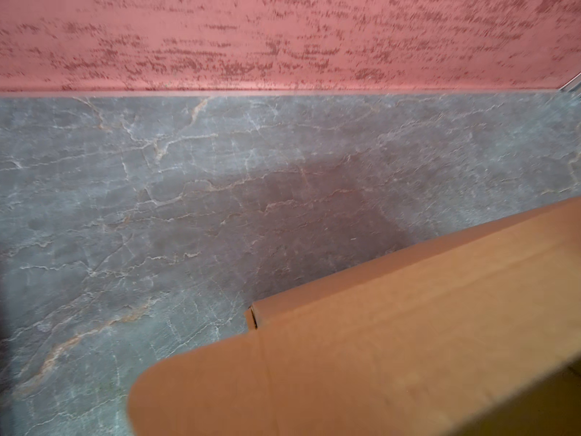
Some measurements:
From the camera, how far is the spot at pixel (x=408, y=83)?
I'd say 41.6 centimetres.
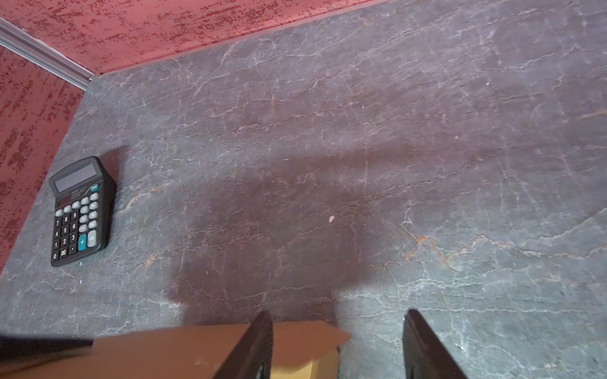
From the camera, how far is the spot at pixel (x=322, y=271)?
I'd say 28.8 centimetres.
